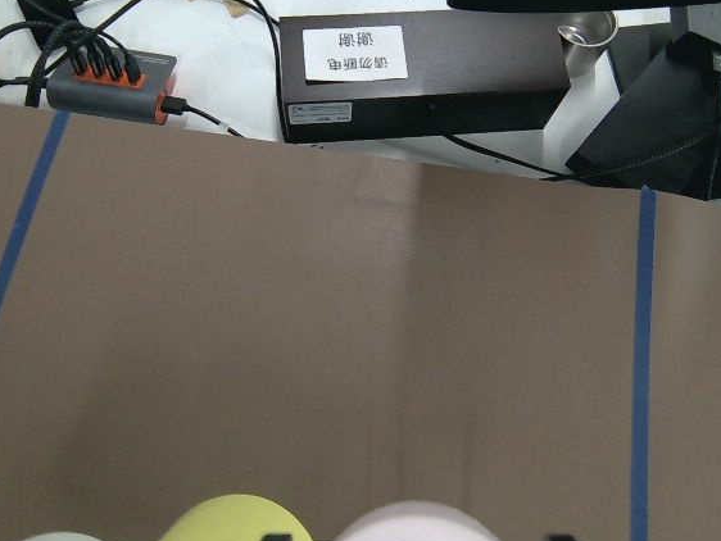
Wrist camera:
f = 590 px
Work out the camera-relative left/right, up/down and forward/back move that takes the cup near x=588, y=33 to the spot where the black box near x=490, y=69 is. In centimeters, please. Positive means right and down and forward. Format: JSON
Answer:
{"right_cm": -8.8, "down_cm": 3.9, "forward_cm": -2.9}
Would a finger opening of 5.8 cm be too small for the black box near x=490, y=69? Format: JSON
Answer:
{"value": true}
